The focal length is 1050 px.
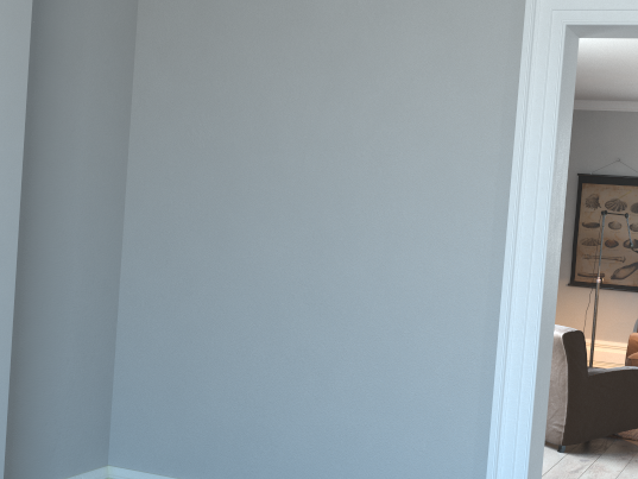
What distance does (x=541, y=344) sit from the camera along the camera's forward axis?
11.3 feet

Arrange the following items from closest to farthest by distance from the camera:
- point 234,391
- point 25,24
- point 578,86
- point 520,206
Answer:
point 25,24, point 520,206, point 234,391, point 578,86

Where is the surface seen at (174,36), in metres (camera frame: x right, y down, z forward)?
(-0.54, -0.77, 4.04)

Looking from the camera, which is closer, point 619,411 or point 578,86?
point 619,411

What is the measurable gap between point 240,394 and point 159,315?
45cm

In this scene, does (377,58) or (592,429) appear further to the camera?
(592,429)

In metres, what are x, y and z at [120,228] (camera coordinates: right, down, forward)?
(-0.76, -0.04, 4.11)

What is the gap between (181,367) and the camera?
4.01 m

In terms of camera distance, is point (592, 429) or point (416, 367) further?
point (592, 429)

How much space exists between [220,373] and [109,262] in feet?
2.00

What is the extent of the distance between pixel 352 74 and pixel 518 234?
83cm

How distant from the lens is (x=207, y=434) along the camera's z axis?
396 centimetres

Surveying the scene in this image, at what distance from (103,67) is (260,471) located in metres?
1.59

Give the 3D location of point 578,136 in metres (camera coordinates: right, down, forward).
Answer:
(2.61, -1.04, 10.54)

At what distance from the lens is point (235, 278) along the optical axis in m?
3.92

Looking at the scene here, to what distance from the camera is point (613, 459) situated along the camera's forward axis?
651 cm

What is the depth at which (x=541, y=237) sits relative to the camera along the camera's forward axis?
3.42m

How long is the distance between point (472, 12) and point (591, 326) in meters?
7.44

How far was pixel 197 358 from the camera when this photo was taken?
3.98 meters

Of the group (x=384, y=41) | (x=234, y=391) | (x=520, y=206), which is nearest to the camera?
(x=520, y=206)

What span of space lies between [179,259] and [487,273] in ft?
3.95

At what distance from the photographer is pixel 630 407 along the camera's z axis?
6.76 metres

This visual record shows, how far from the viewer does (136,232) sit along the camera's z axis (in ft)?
13.5
